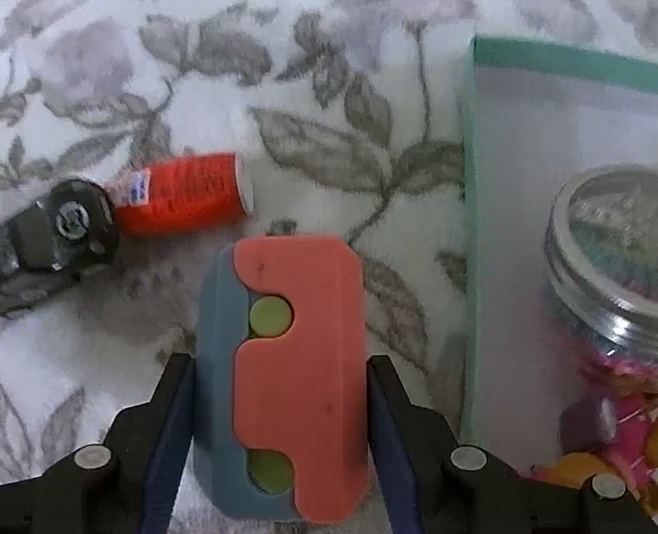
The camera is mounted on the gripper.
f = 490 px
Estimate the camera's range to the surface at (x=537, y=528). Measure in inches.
About 2.7 inches from the camera.

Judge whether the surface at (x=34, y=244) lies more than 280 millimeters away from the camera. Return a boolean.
false

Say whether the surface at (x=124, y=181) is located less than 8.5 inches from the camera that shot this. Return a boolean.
true

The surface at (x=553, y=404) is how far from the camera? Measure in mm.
It's 141 millimeters away.

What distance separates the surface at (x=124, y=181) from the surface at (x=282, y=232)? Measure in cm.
approx 6.0 centimeters

